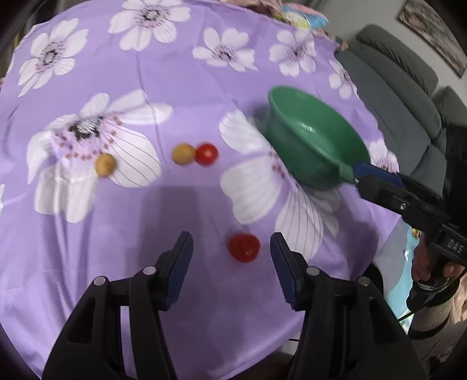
Compute the depth of the purple flowered cloth at [132, 79] in camera coordinates.
10.6 inches
the red tomato at [244, 247] how wide
1.2 inches
How far off is the red tomato at [244, 247] from whoever took this picture?
6.0 inches
